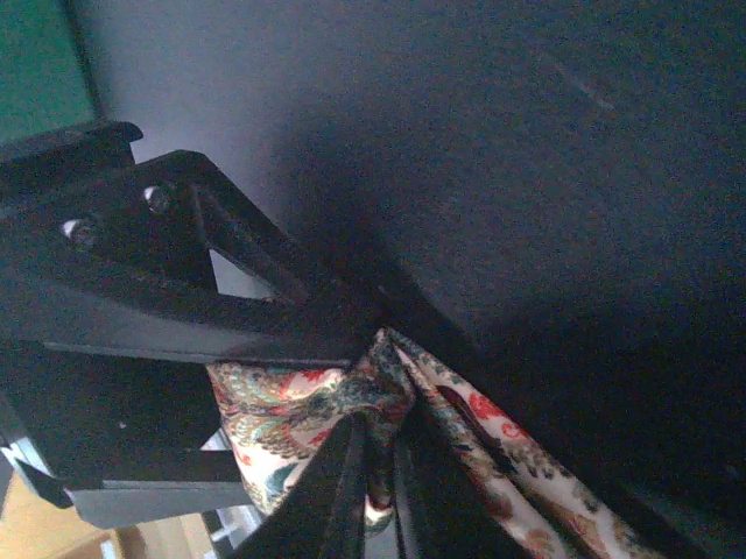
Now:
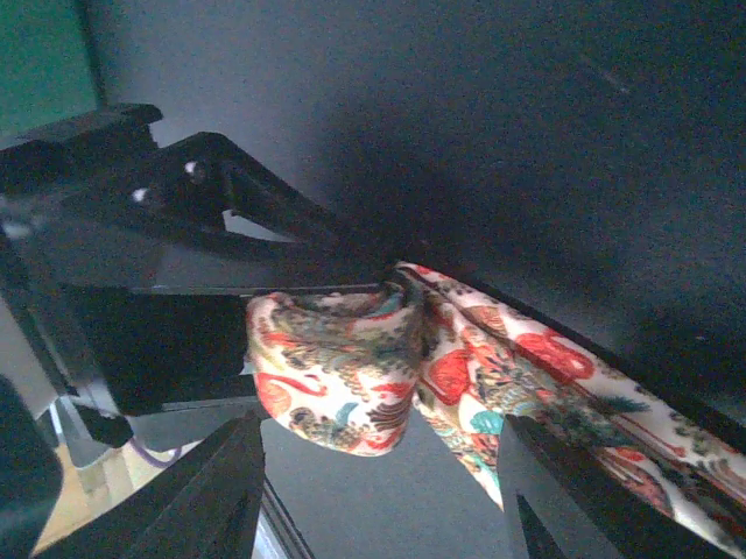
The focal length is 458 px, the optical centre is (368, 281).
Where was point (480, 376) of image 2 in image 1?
moved
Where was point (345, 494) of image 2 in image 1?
hidden
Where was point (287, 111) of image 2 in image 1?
[245, 121]
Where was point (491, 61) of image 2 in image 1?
[441, 63]
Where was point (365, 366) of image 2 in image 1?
moved
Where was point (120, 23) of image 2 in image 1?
[103, 27]
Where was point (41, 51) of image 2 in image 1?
[33, 59]
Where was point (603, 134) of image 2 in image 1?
[581, 163]
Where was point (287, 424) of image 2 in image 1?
moved
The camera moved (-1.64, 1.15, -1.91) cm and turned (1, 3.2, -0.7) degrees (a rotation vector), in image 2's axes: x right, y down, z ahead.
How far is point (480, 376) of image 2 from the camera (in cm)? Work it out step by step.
Match in image 1: it moved, so can't triangulate
Estimated depth ≈ 10.5 cm
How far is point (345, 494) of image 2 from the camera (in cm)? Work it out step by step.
Match in image 1: hidden, so can't triangulate
Estimated depth ≈ 21.6 cm
